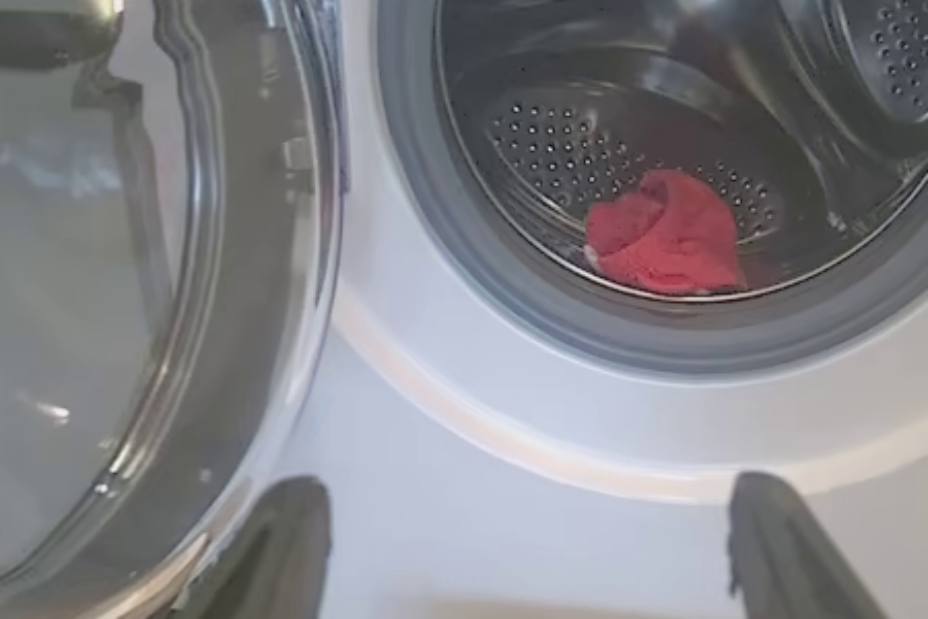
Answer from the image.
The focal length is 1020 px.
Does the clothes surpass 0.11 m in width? no
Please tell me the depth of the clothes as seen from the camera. 0.558 m
